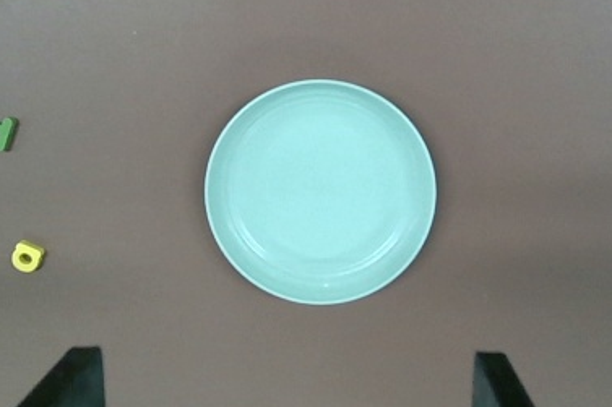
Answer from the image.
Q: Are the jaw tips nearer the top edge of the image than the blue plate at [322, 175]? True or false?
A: false
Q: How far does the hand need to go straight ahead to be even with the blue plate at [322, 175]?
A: roughly 15.5 in
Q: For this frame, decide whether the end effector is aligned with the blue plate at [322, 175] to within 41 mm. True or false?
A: true
